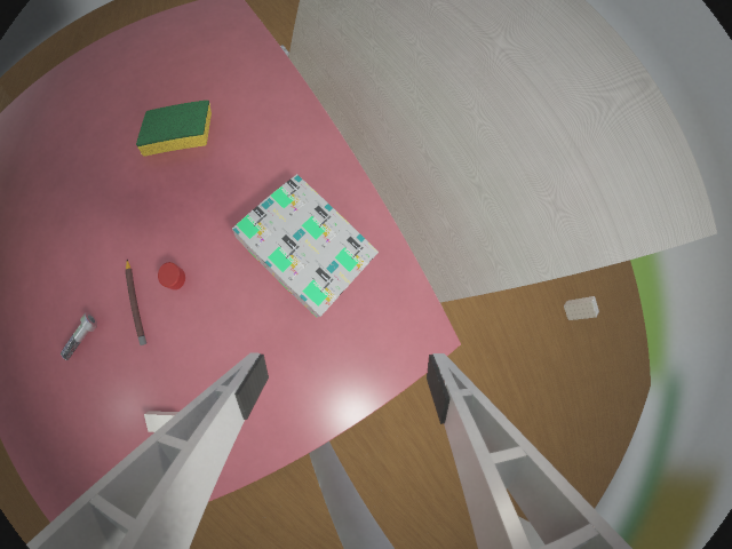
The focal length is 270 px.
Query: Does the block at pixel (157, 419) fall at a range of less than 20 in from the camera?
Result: Yes
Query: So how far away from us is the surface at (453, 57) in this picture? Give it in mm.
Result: ~346 mm
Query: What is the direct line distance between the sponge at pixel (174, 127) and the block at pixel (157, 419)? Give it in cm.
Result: ~37.6 cm
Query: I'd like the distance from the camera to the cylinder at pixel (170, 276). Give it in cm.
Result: ~24.8 cm
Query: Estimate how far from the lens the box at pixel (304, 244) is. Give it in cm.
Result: ~29.8 cm
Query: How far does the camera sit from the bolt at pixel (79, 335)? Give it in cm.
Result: ~19.3 cm
